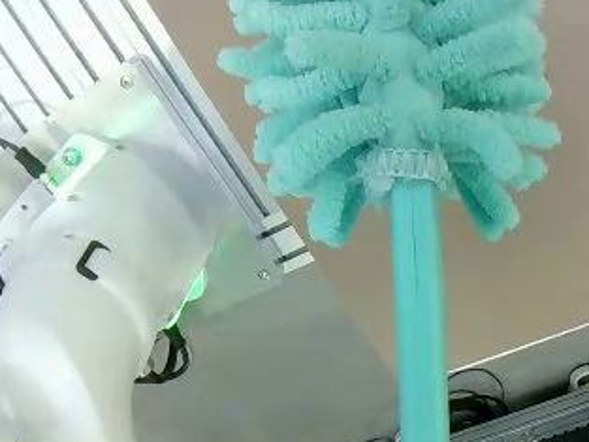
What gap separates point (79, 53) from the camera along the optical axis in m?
0.55

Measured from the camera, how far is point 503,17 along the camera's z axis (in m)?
0.13

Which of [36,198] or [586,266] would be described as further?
[36,198]

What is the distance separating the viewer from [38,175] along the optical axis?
2.046 ft

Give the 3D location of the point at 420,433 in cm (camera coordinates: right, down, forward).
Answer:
(2.2, 3.8, 11.8)

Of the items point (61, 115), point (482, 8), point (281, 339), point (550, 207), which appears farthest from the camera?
point (281, 339)

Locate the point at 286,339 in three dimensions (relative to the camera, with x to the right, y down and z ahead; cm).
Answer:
(-2.2, 29.8, 172.1)

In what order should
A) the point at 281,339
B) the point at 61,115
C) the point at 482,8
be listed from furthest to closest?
the point at 281,339
the point at 61,115
the point at 482,8

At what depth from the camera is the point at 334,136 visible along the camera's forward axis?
0.13 metres

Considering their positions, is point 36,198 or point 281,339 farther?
point 281,339

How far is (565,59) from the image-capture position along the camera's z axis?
0.37m

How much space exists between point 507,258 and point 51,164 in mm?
404

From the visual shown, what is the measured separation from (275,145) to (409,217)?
31 mm

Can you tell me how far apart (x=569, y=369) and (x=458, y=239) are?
1.61m

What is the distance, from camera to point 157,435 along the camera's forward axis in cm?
199.0

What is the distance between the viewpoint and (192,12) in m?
0.40

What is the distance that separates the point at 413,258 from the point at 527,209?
0.32 metres

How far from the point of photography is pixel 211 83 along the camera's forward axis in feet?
1.39

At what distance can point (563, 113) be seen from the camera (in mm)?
382

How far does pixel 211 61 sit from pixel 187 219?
0.20m

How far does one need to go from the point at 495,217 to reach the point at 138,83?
470mm

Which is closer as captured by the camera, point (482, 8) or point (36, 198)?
point (482, 8)

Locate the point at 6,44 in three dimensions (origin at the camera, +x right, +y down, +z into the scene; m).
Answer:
(-0.252, -0.160, 0.556)
